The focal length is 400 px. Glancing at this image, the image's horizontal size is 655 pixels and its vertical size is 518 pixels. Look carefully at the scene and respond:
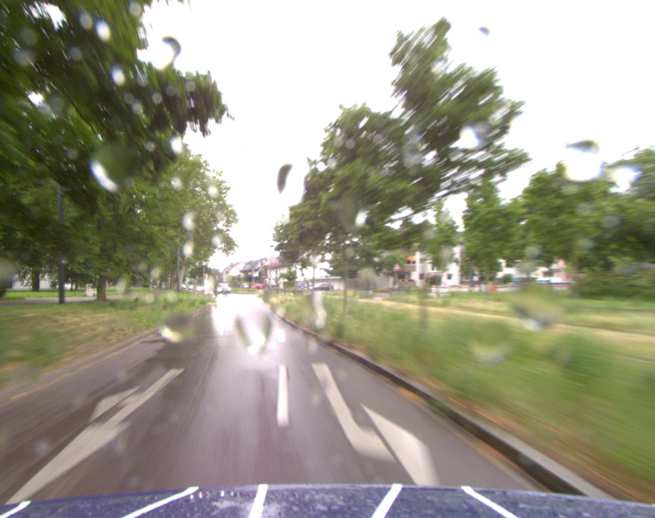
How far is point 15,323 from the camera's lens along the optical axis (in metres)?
10.2

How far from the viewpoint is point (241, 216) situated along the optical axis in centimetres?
5638

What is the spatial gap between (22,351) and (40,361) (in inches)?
28.2

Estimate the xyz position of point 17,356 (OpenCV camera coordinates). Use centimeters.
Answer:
(-587, 182, 649)

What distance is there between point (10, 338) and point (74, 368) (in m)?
2.98

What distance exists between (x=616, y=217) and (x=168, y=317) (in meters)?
29.3

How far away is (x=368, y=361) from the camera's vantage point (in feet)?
24.6

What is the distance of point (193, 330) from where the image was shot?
46.1 feet

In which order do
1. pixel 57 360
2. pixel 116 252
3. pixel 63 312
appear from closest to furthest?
pixel 57 360
pixel 63 312
pixel 116 252

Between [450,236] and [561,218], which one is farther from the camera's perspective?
[450,236]

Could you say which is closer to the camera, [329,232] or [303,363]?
[303,363]

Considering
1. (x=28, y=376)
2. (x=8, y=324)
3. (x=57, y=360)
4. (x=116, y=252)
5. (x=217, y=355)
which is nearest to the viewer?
(x=28, y=376)

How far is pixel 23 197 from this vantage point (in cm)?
1819

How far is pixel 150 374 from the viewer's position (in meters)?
7.19

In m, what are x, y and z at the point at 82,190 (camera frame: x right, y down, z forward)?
(-7.79, -2.17, 11.52)

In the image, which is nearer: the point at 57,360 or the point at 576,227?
the point at 57,360

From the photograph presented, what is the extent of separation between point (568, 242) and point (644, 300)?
1319 cm

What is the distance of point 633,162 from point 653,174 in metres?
2.31

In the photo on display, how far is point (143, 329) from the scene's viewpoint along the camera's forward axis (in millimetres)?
12777

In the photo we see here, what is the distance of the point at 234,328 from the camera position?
1430 cm

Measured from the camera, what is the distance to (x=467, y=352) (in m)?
6.45

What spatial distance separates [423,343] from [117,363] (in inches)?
258

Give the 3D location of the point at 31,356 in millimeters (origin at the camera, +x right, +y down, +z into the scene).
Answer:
(-6275, 2039, 7325)
